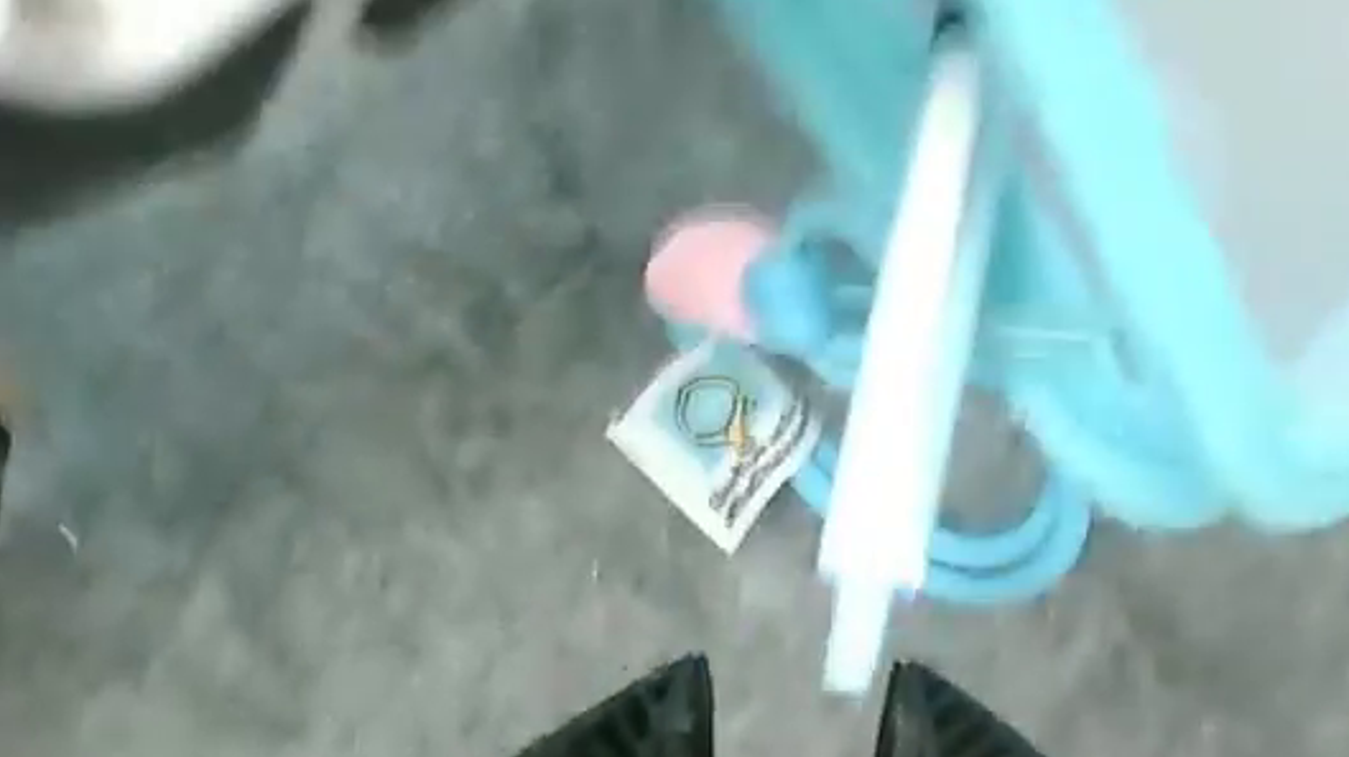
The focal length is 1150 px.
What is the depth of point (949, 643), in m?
0.215
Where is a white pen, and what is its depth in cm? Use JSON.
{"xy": [898, 383], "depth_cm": 10.8}
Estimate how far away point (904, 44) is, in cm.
11.5
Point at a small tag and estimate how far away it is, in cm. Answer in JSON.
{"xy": [720, 442], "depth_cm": 19.4}
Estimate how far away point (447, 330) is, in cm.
19.7
